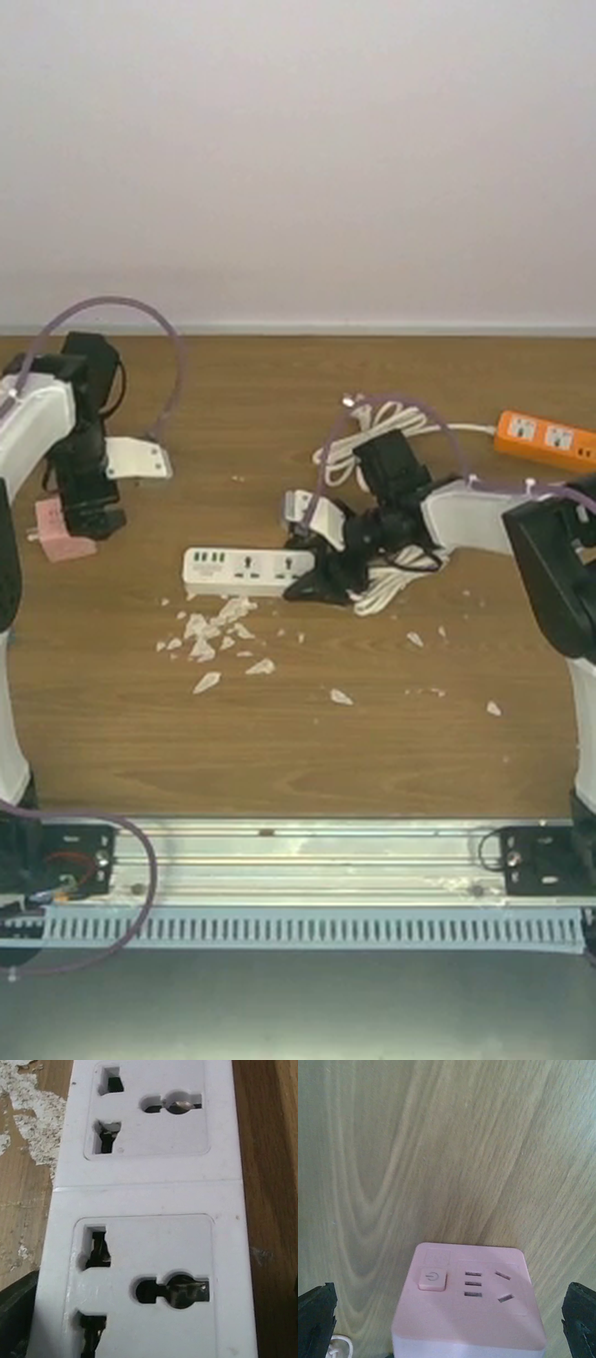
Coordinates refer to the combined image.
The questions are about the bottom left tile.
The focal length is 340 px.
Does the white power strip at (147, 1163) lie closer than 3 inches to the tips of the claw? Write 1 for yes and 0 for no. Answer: 1
